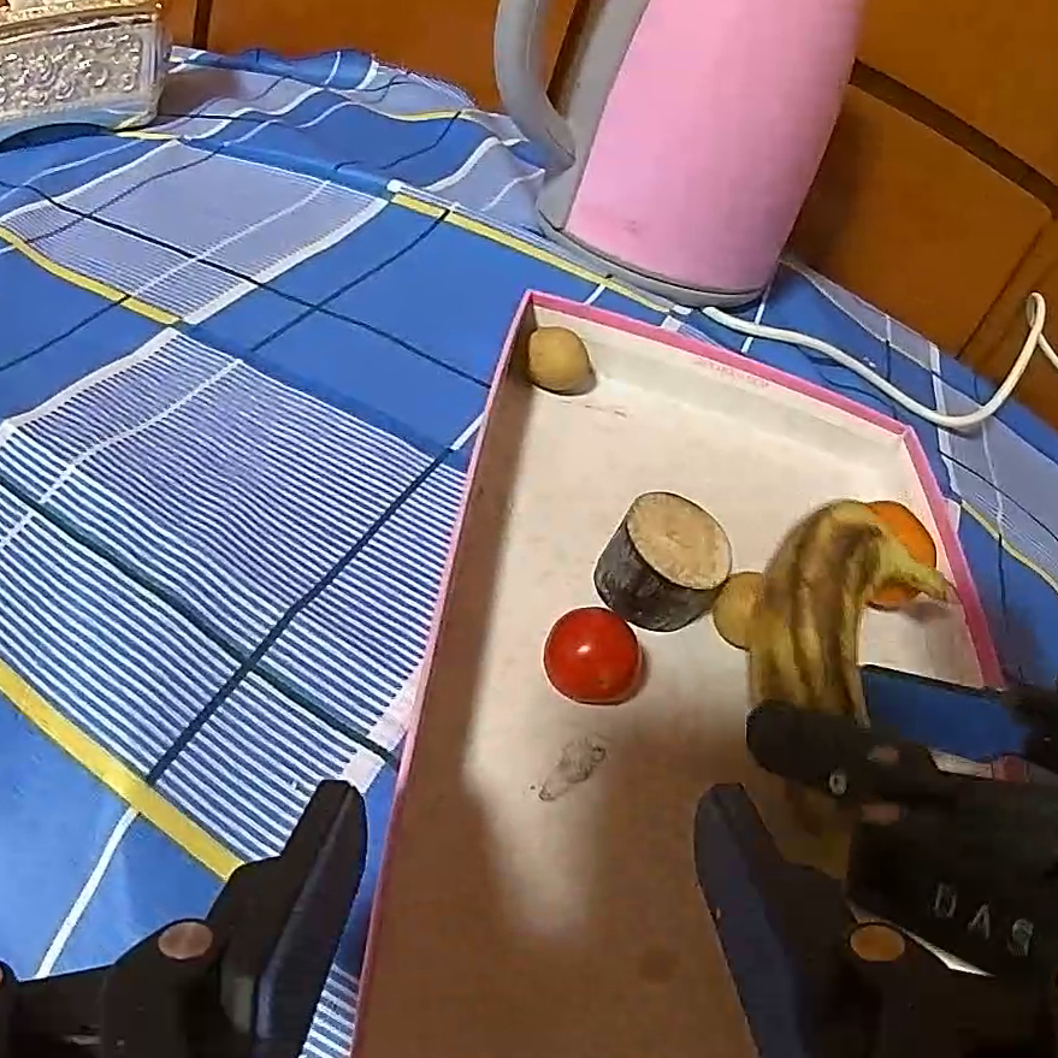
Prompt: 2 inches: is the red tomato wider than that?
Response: No

